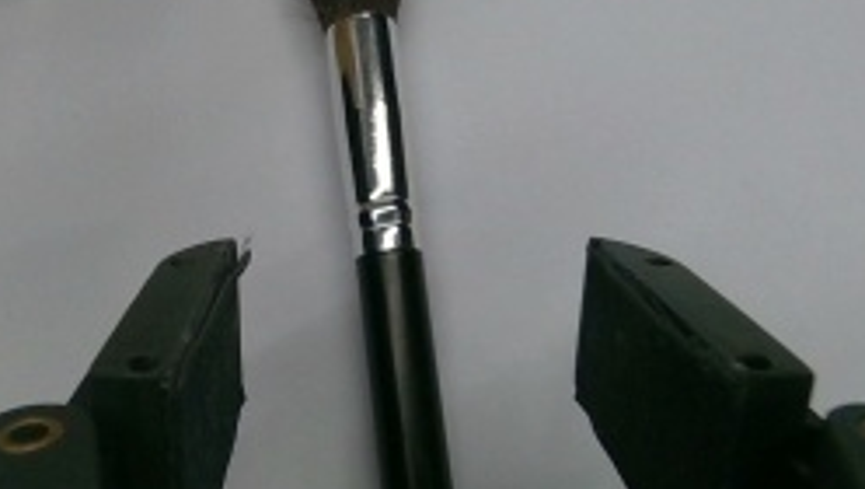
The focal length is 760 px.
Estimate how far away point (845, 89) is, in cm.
14.4
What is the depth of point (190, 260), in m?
0.09
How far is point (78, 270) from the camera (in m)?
0.14
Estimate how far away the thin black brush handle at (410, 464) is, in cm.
12.5
